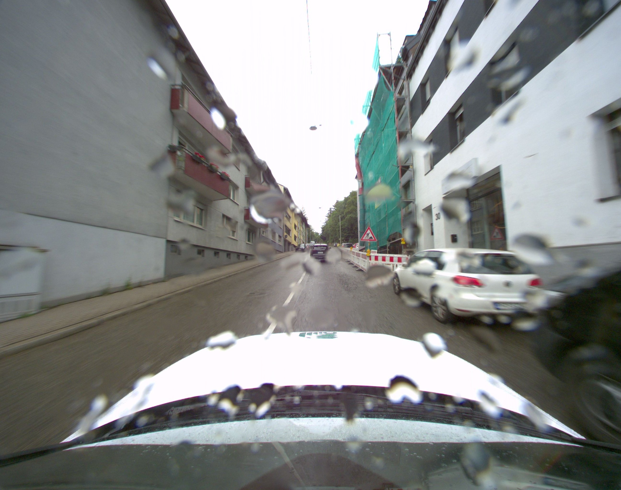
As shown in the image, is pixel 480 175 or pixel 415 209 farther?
pixel 415 209

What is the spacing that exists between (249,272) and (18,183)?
31.9 feet

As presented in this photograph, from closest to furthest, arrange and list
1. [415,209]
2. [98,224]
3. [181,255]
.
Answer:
[98,224] → [181,255] → [415,209]

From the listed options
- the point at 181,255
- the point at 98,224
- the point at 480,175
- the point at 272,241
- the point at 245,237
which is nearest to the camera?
the point at 98,224

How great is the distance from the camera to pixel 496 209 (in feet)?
24.3

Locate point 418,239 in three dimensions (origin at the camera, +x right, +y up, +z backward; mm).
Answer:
(5682, 217, -12718)

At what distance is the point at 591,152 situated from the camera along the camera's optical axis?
4.63 meters

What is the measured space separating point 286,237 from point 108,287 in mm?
32408

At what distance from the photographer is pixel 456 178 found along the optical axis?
8490 mm

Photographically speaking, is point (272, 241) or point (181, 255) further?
point (272, 241)

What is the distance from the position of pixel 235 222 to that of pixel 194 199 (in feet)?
19.9

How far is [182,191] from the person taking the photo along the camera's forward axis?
36.3ft

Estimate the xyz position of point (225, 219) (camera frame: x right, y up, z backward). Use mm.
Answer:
(-6259, 1682, -16208)

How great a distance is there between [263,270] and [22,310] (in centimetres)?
1034

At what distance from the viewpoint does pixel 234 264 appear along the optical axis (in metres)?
17.3

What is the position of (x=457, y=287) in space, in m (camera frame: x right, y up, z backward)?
(2.61, -0.79, -4.27)

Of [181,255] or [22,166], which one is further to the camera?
[181,255]

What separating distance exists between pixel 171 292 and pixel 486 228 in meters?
11.5

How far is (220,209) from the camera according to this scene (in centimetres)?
1507

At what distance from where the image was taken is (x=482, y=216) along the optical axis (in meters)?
8.19

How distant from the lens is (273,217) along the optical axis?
110 feet

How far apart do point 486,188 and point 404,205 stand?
16.3 ft

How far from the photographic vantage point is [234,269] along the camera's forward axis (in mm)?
14362
